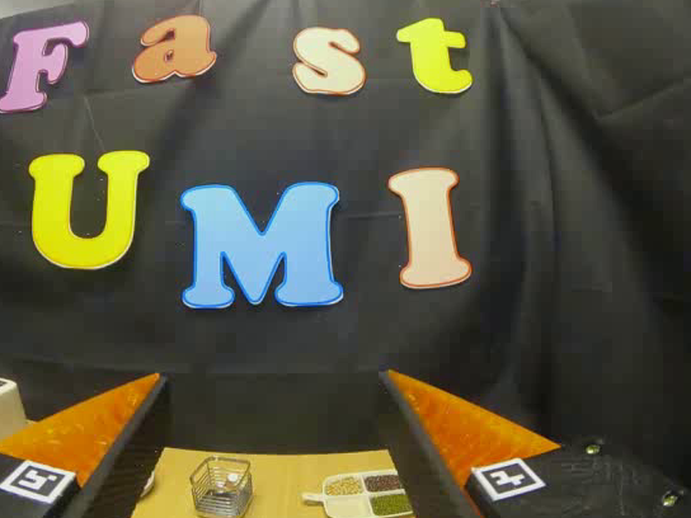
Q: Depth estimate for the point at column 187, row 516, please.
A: About 18.3 inches.
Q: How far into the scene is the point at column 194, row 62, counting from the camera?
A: 32.7 inches, roughly.
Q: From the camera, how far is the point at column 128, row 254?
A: I'd estimate 31.4 inches.
